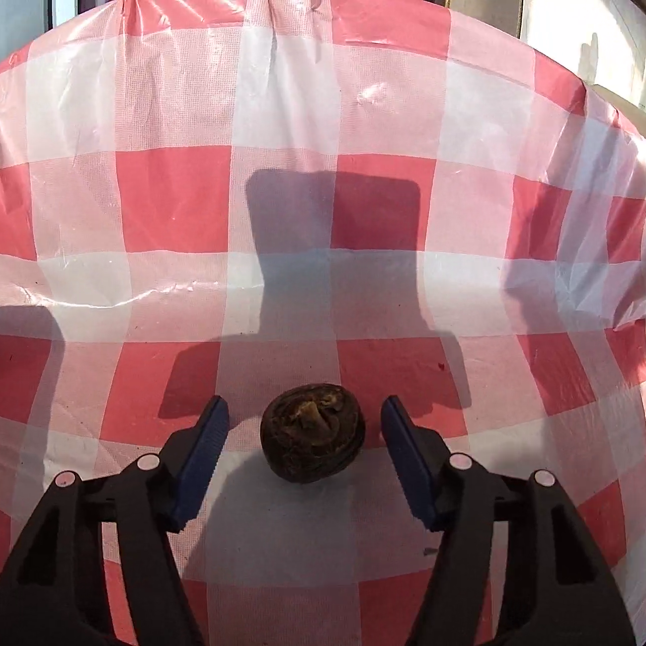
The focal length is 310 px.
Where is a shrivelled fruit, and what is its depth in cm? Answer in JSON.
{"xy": [311, 427], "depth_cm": 10.2}
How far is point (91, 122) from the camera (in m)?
0.088
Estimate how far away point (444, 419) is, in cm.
12.7
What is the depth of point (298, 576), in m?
0.086
